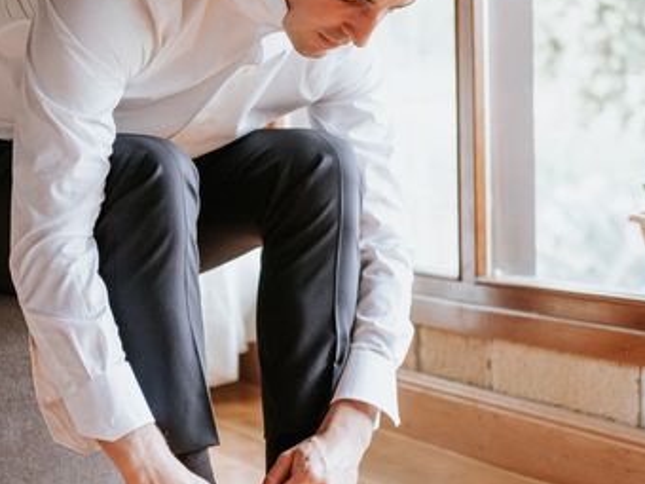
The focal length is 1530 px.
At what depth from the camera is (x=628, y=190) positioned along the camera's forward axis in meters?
2.57

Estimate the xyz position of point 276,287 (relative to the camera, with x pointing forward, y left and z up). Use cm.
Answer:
(178, 5, -5)

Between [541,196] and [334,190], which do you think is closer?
[334,190]

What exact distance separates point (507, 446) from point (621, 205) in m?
0.45

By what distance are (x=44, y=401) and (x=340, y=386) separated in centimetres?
33

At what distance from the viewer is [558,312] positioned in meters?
2.52

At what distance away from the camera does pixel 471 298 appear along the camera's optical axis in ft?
9.00

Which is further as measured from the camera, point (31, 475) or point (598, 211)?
point (598, 211)

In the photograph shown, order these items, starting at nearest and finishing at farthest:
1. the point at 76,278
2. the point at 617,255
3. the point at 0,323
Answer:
the point at 76,278 < the point at 0,323 < the point at 617,255

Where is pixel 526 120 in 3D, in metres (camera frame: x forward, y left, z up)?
(2.71, -0.36, 0.22)

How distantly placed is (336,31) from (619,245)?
41.7 inches

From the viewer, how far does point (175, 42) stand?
5.87 ft

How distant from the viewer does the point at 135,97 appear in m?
1.86

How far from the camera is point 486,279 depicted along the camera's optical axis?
8.91 feet

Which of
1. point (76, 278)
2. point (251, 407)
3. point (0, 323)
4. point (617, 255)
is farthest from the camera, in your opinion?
point (251, 407)

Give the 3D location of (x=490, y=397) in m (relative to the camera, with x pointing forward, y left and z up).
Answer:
(2.65, -0.29, -0.27)

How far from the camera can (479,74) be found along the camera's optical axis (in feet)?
8.95

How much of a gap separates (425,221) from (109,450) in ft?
4.95

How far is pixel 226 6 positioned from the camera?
1782 mm

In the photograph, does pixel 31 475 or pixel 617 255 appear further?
pixel 617 255

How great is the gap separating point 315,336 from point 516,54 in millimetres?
1108

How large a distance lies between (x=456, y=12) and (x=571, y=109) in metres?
0.28

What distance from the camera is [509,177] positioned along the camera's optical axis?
2734 mm
